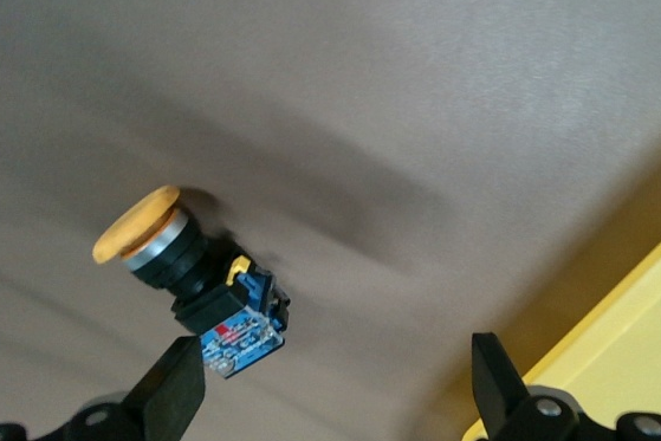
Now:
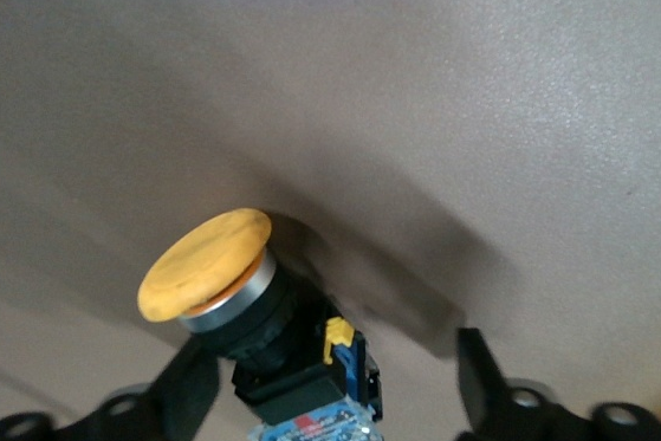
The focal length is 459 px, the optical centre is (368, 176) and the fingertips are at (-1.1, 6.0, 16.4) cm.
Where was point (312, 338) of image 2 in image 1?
[221, 270]
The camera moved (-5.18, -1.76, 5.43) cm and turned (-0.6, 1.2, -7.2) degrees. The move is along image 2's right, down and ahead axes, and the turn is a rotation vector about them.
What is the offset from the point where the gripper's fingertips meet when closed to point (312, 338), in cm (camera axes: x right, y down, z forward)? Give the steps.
Match in image 1: (221, 270)
Lens distortion: small
With the camera's turn undone = (221, 270) rotated by (0.6, -1.2, 7.2) degrees = (200, 246)
Disparity in x = 200 - 312 = -112 px
Pixels from centre = 200 - 368 = -168 px
Depth = (focal length * move right - pixels from centre * move ahead) / disparity = (459 * (-5.18) - (-168) * 5.43) / (-112) = (-2377.62 - (-912.24)) / (-112) = -1465.38 / (-112) = 13.1 cm
Right of the camera = (x - centre x) * depth / focal length = (312 - 368) * 13.1 / 459 = -1.6 cm
Down from the camera = (y - centre y) * depth / focal length = (338 - 176) * 13.1 / 459 = 4.6 cm
From the fingertips = (right, down, depth) - fingertips = (-1.6, 4.6, 13.1) - (-1.1, 6.0, 16.4) = (-0.5, -1.4, -3.3) cm
Between the fingers? maybe
